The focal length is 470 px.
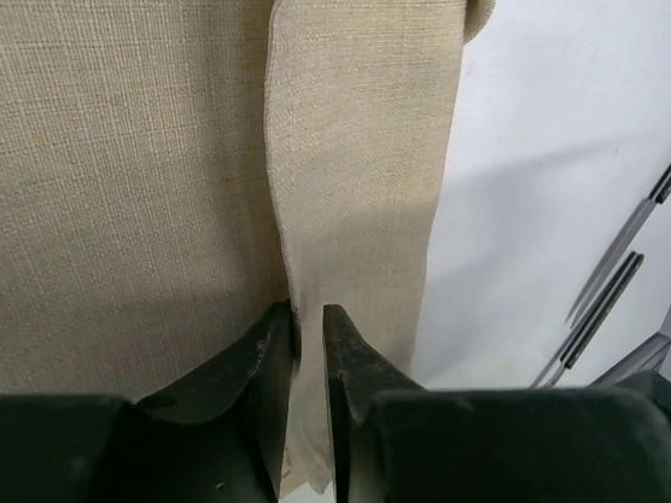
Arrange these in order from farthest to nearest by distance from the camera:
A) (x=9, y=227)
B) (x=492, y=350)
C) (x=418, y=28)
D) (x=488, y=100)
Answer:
(x=492, y=350) > (x=488, y=100) > (x=418, y=28) > (x=9, y=227)

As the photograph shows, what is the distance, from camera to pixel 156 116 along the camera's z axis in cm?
11.2

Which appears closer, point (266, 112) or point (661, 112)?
point (266, 112)

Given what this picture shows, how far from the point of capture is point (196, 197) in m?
0.12

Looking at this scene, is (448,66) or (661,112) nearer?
(448,66)

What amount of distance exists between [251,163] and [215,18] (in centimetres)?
3.7

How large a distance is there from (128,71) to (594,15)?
0.22 metres

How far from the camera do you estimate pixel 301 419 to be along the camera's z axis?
176mm

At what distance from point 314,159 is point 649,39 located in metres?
0.24

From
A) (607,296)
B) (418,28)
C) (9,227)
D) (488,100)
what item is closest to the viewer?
(9,227)

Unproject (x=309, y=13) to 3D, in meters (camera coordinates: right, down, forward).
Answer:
(-0.006, -0.059, 0.117)

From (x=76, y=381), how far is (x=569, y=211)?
0.897ft

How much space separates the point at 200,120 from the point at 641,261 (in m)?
0.39

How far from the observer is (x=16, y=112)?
9.4cm

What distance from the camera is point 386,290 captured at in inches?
7.23

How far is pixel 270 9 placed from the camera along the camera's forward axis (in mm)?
118

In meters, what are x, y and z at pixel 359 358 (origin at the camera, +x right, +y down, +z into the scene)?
(0.005, 0.022, 0.095)

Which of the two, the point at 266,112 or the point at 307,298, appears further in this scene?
the point at 307,298

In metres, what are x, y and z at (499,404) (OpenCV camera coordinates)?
(0.012, 0.011, 0.033)

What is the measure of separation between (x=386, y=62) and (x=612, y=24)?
0.552 ft

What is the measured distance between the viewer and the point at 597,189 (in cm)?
30.2

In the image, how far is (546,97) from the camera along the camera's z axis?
22.5 centimetres

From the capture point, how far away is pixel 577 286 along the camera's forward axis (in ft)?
1.12
